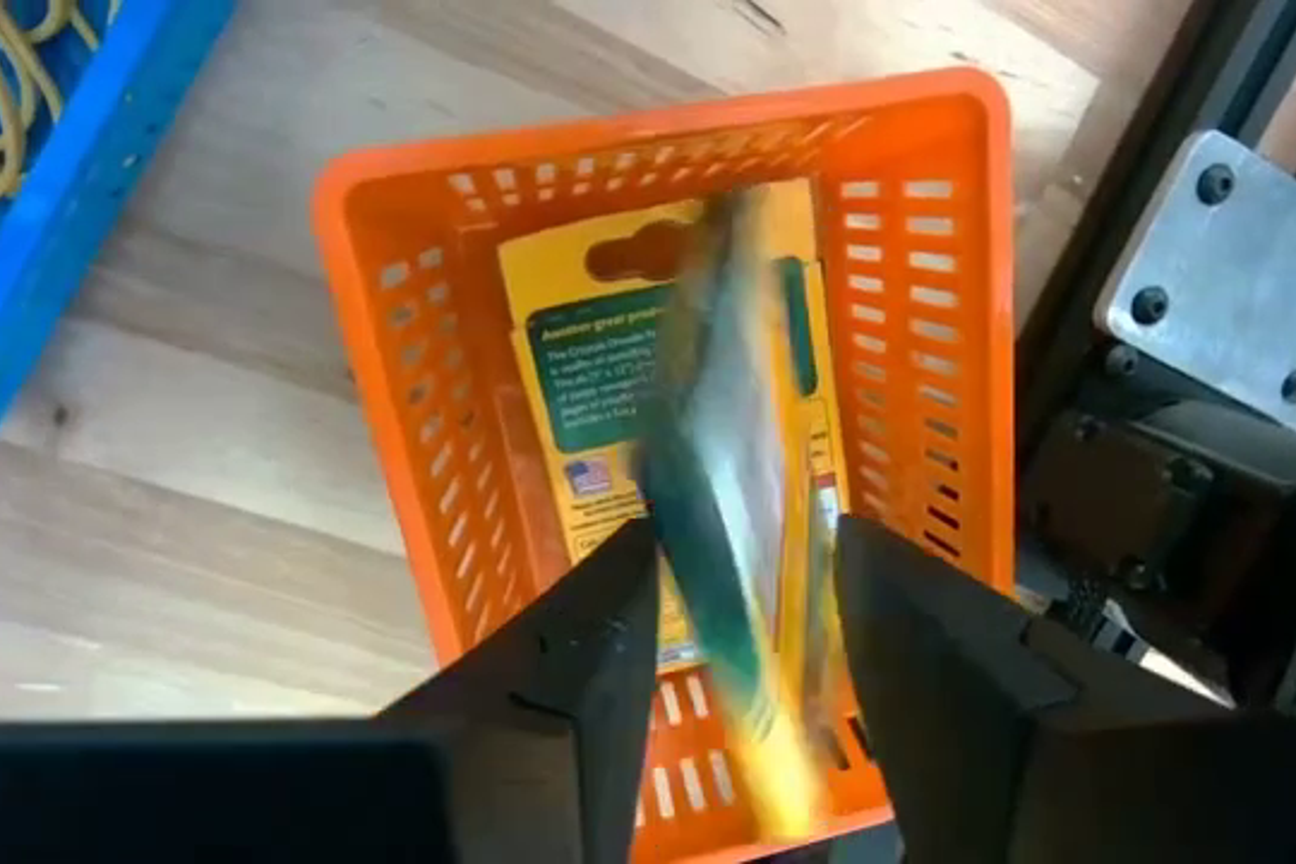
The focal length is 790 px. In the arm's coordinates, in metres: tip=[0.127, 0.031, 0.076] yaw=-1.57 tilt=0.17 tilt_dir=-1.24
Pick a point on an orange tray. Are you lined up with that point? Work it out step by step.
Orange tray: at (409, 483)
Going straight down, the gripper lands at: (675, 393)
Offset right in the picture: about -0.053 m
Offset up in the picture: about 0.002 m
Picture right, in the arm's axes = (cos(yaw), sin(yaw)) = (cos(-1.57), sin(-1.57)) = (0.001, -1.000)
Picture up, in the arm's axes = (-sin(yaw), cos(yaw)) = (1.000, 0.001)
Move = offset right * picture right + offset up * picture up = -0.053 * (0.001, -1.000) + 0.002 * (1.000, 0.001) = (0.002, 0.053) m
Goal = tip + move = (0.127, 0.031) + (0.002, 0.053) = (0.129, 0.084) m
Length of the move = sqrt(0.002^2 + 0.053^2) = 0.053 m
Lined up (within 0.02 m)? 0.053 >= 0.02, so no
